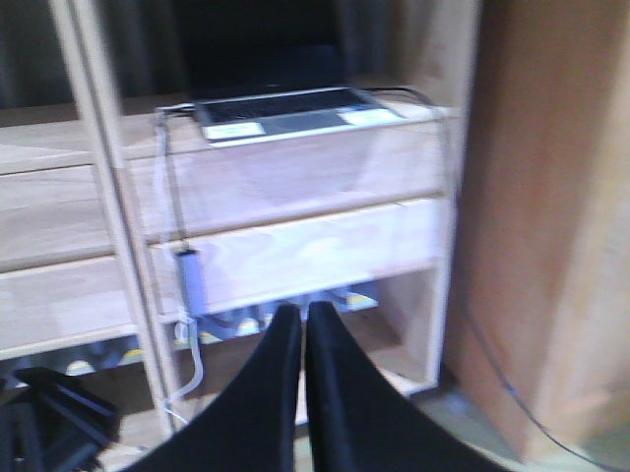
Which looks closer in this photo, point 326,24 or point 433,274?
point 326,24

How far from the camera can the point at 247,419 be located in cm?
7.0

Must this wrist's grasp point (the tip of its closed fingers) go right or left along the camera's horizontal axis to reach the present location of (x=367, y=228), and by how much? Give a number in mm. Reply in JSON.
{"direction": "right", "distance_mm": 118}

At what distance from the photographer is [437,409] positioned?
1255mm

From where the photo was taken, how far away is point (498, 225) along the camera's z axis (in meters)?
1.03

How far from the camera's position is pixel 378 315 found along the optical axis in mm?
1406

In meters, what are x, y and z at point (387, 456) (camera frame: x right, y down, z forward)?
(0.010, 0.030, 0.060)

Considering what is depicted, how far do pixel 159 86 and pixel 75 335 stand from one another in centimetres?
53.3

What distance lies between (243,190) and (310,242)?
0.545 feet

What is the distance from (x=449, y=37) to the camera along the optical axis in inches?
33.48

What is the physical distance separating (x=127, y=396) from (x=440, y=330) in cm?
75.0

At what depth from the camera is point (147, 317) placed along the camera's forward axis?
2.825 ft

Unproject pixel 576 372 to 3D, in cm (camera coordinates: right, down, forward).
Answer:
(56.0, 32.3, 101.6)

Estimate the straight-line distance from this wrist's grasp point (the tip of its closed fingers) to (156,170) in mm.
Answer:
679

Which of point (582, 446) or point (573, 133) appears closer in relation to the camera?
point (573, 133)

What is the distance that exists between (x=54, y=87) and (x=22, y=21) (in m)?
0.13

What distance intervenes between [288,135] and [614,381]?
3.044ft

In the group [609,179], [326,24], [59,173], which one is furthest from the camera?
[326,24]

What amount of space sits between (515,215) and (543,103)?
23.1 cm

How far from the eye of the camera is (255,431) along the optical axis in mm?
67

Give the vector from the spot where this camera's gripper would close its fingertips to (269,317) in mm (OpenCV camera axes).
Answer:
(-103, 262, 1283)

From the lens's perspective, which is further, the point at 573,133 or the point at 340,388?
the point at 573,133

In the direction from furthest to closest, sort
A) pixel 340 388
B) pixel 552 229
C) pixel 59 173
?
pixel 552 229 → pixel 59 173 → pixel 340 388

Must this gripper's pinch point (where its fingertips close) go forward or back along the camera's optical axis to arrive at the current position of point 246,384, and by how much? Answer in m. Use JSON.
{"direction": "back", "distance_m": 0.040}

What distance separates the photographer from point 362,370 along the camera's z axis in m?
0.09

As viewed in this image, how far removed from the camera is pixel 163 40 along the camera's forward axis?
3.319 ft

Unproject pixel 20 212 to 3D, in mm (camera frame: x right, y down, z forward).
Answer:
(-417, -5, 719)
